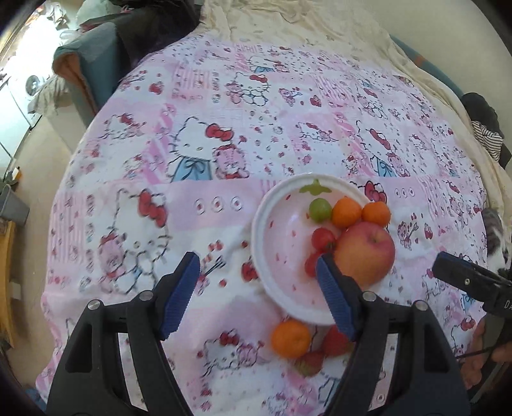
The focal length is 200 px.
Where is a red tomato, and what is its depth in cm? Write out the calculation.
Pixel: (322, 239)
Edges: (320, 251), (327, 228)
Span in pixels = sqrt((327 - 320)^2 + (251 - 228)^2) = 24 px
True span ≈ 2.8 cm
Distance from the camera = focal length * true span / span in pixels = 200 * 2.8 / 24 = 23.3 cm
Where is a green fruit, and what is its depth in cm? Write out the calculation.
Pixel: (320, 210)
Edges: (318, 222), (321, 198)
Span in pixels = sqrt((321 - 318)^2 + (222 - 198)^2) = 24 px
True span ≈ 3.2 cm
Distance from the camera = focal length * true span / span in pixels = 200 * 3.2 / 24 = 26.7 cm
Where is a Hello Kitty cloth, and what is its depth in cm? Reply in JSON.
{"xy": [207, 111], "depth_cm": 30.3}
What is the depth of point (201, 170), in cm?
24.0
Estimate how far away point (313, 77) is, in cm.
41.8
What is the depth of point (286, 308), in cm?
18.1
